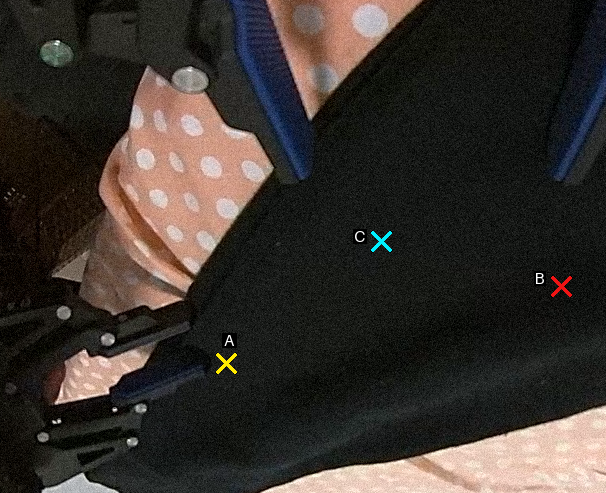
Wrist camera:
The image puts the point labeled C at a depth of 16.3 centimeters.
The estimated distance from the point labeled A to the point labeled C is 12.8 centimeters.
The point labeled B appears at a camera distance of 13.6 centimeters.
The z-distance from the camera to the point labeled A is 25.2 centimeters.
